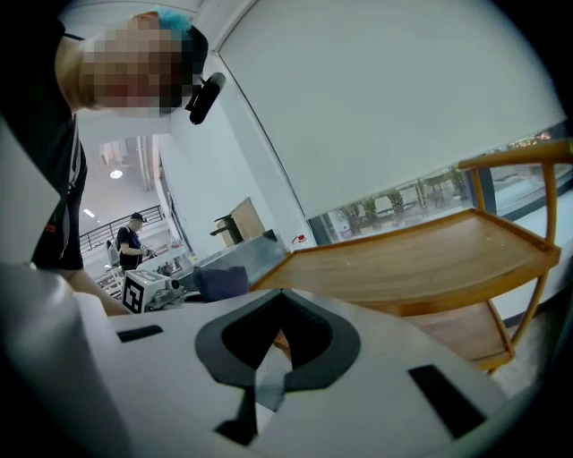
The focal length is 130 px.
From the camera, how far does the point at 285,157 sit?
0.74 m

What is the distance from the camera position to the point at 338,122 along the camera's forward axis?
0.51 m

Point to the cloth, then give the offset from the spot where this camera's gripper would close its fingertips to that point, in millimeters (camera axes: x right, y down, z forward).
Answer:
(221, 282), offset (-85, 30, 69)

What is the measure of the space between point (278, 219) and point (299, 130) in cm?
49.1

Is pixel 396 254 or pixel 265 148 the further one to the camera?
pixel 265 148

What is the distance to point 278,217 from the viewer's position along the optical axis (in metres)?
0.67

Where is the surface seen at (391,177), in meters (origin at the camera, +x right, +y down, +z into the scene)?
(0.457, -0.203, 0.476)

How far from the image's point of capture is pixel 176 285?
0.652ft

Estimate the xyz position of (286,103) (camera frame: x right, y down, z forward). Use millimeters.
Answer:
(4, -680, 605)

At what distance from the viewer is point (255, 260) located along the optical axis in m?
0.51

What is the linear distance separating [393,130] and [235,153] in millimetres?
758

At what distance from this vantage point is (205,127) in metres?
0.76

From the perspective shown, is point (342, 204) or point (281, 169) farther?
point (281, 169)

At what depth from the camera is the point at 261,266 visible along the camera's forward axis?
526mm

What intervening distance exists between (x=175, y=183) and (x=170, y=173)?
28.9 cm

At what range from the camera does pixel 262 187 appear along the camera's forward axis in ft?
2.13

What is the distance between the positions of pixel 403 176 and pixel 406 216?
253mm

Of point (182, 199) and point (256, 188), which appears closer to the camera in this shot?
point (256, 188)
